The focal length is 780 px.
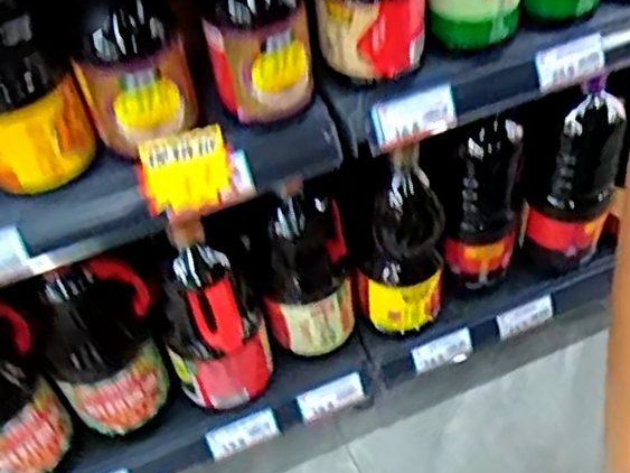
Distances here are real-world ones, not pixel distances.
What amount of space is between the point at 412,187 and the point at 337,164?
0.344 feet

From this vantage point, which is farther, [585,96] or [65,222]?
[585,96]

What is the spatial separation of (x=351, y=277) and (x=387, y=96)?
25.9cm

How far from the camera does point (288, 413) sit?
90.5 centimetres

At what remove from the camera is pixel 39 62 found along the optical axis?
58.1 centimetres

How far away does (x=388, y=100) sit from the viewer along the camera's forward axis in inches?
27.43

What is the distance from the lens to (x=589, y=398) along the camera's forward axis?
103.6 cm

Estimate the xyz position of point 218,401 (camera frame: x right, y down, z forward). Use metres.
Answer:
(-0.104, 0.179, 0.874)

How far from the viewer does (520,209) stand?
892 mm

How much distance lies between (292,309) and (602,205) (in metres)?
0.379

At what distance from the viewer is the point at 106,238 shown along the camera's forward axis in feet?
2.200

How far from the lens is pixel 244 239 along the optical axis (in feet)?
2.928

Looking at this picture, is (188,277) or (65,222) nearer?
(65,222)

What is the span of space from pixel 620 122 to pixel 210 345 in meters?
0.489

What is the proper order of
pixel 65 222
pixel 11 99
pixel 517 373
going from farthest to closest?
pixel 517 373, pixel 65 222, pixel 11 99

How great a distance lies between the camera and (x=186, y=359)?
0.807m

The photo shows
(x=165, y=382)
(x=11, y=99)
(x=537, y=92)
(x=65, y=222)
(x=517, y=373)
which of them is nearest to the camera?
(x=11, y=99)

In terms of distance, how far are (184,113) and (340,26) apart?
0.498 ft

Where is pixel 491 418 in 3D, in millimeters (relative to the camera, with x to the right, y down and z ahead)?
(238, 244, 1043)

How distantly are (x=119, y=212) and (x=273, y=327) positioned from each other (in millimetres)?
255

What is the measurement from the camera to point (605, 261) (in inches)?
38.70

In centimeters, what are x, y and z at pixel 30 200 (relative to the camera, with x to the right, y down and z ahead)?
(-22.5, -3.0, 64.0)
